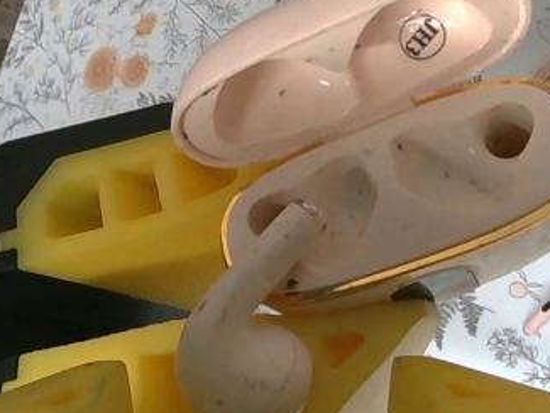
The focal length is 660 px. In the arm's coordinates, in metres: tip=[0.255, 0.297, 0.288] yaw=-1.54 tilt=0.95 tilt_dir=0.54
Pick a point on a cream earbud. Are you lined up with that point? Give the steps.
Cream earbud: pixel (241, 366)
Going straight down, the gripper lands at: (260, 388)
Error right in the picture ≈ 0.003 m
Error up in the picture ≈ 0.003 m
Picture right, in the arm's axes = (cos(yaw), sin(yaw)) = (cos(-1.54), sin(-1.54)) = (0.031, -1.000)
Picture up, in the arm's axes = (-sin(yaw), cos(yaw)) = (1.000, 0.031)
Move = error right * picture right + error up * picture up = 0.003 * (0.031, -1.000) + 0.003 * (1.000, 0.031) = (0.003, -0.003) m
New position = tip + move = (0.255, 0.297) + (0.003, -0.003) = (0.258, 0.294) m
Length of the move = sqrt(0.003^2 + (-0.003)^2) = 0.004 m
Lined up (within 0.02 m)? 0.004 < 0.02, so yes
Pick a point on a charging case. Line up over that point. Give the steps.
Charging case: pixel (444, 180)
Going straight down, the gripper lands at: (260, 388)
Error right in the picture ≈ 0.028 m
Error up in the picture ≈ 0.027 m
Picture right, in the arm's axes = (cos(yaw), sin(yaw)) = (cos(-1.54), sin(-1.54)) = (0.031, -1.000)
Picture up, in the arm's axes = (-sin(yaw), cos(yaw)) = (1.000, 0.031)
Move = error right * picture right + error up * picture up = 0.028 * (0.031, -1.000) + 0.027 * (1.000, 0.031) = (0.028, -0.027) m
New position = tip + move = (0.255, 0.297) + (0.028, -0.027) = (0.283, 0.270) m
Length of the move = sqrt(0.028^2 + (-0.027)^2) = 0.039 m
Lined up before the move (within 0.02 m)? 0.039 >= 0.02, so no
